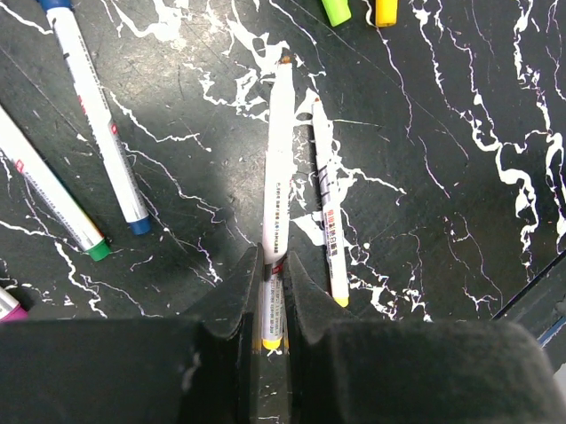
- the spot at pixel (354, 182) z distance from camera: 216 millimetres
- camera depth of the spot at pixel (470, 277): 275 millimetres
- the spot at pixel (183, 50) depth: 165 millimetres
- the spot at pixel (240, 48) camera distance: 173 millimetres
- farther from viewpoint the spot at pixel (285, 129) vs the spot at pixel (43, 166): the spot at pixel (43, 166)
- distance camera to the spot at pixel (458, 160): 241 millimetres
